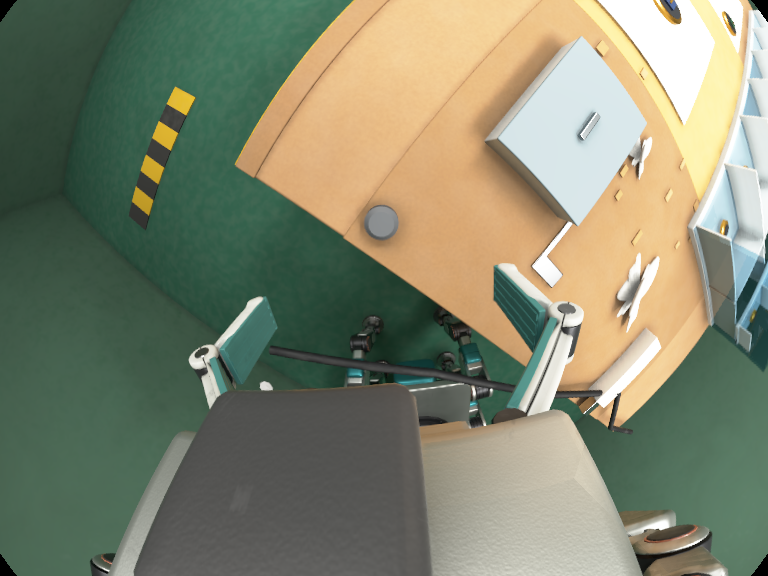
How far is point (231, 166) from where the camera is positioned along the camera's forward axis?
0.980 metres

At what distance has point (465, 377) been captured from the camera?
0.458 m

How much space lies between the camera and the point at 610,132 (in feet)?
0.814

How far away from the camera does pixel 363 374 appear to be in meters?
0.893

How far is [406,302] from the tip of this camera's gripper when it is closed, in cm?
106.4

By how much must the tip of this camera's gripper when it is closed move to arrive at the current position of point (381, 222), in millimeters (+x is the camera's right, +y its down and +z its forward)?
(0, -87, 169)

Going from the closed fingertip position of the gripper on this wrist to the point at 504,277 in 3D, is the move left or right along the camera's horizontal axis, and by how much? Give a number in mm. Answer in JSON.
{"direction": "right", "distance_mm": 70}

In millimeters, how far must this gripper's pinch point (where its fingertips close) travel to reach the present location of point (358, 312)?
1092

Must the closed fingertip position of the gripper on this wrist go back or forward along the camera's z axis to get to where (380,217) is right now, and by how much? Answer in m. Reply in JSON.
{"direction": "forward", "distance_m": 0.167}

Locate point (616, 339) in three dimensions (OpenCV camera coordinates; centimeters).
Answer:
(49.5, 11.0, 44.9)

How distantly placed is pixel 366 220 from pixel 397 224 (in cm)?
3.9

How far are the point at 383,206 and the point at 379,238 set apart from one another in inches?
1.62

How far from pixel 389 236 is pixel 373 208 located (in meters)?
0.041

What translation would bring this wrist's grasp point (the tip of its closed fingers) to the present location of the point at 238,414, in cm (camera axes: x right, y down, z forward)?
(-1.7, 1.1, -14.0)

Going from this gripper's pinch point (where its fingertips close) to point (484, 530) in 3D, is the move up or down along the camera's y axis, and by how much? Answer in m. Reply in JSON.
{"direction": "down", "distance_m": 0.030}

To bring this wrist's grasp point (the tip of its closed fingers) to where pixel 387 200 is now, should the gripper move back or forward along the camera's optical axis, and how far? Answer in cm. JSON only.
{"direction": "forward", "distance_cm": 18.1}

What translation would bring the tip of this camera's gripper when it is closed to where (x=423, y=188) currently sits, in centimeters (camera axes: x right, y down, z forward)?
(5.4, -13.5, 17.3)

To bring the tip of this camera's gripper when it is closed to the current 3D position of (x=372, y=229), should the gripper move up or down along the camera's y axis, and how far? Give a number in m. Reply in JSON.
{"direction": "up", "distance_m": 0.079}

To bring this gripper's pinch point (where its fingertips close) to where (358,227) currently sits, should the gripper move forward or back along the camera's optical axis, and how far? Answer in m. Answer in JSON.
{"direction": "forward", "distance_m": 0.196}

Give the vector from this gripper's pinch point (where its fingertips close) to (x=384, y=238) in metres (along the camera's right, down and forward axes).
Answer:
(0.004, -0.069, 0.181)
